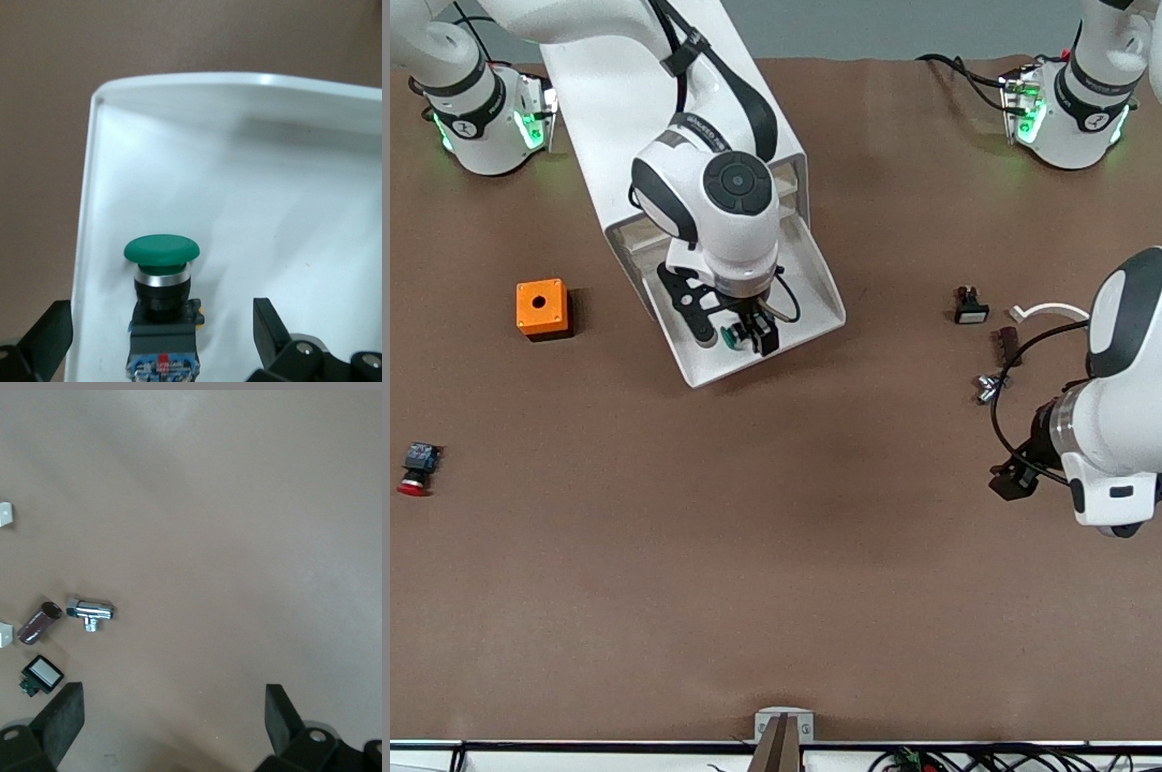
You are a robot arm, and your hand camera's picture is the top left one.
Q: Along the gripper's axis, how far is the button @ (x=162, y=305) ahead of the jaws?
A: The button @ (x=162, y=305) is 12 mm ahead.
